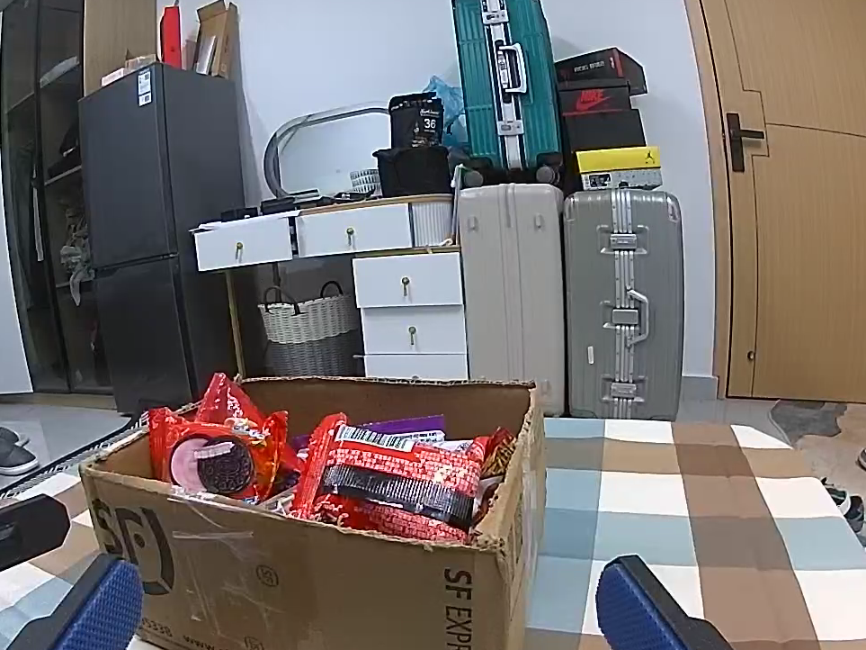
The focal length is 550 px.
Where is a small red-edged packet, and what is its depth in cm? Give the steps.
Location: (400, 486)
Edge pixels: (306, 464), (477, 493)
Apparent span = √((477 - 306)² + (493 - 464)²) = 173 px
Real span ≈ 6.2 cm
Depth = focal length · real span / apparent span = 550 · 6.2 / 173 = 19.7 cm
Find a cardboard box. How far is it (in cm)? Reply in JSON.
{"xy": [366, 625], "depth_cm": 17.9}
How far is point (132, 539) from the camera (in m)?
0.23
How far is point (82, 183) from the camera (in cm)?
219.5
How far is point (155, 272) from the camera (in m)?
2.04
